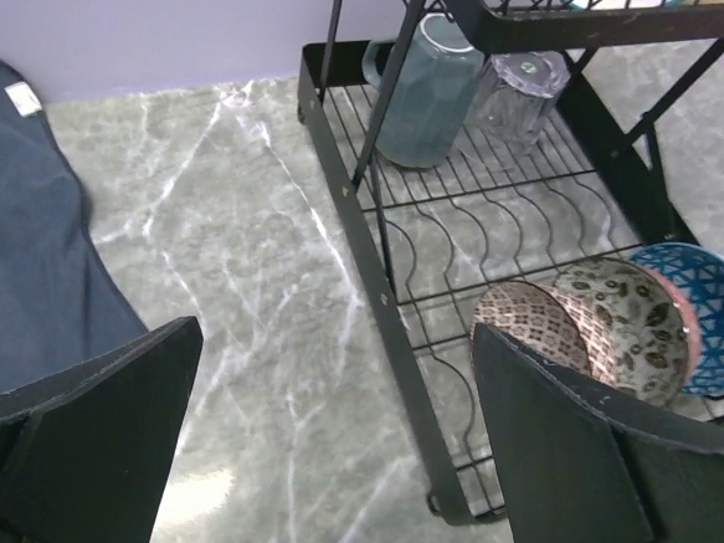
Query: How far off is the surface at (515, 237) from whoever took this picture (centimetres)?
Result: 46.4 centimetres.
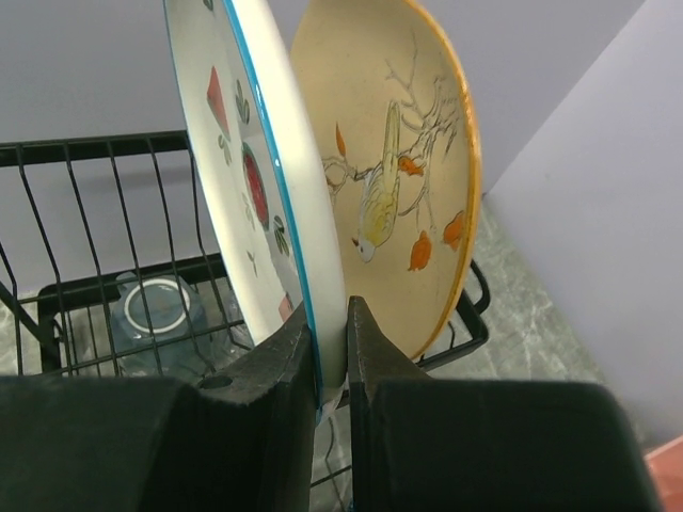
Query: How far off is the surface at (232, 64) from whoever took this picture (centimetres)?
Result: 15.4 centimetres.
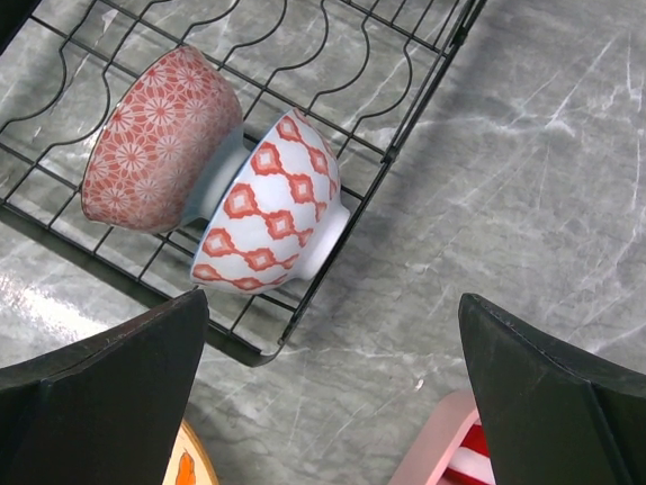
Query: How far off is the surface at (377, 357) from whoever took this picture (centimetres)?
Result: 31.4 centimetres.
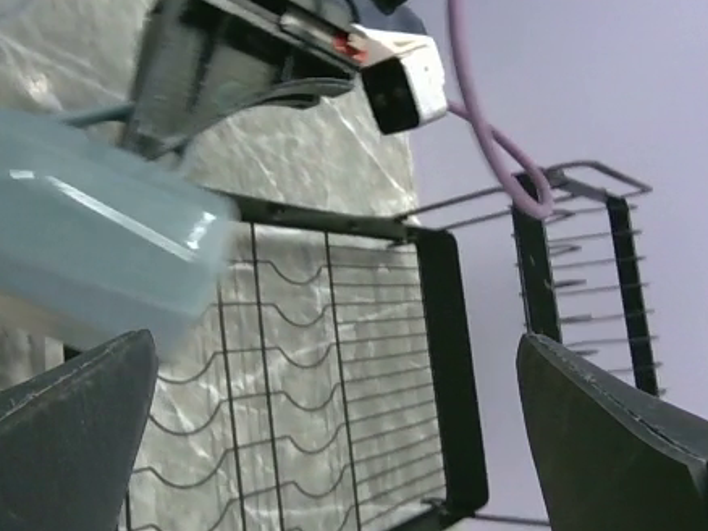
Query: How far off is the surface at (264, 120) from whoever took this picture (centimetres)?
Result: 58.2 centimetres.
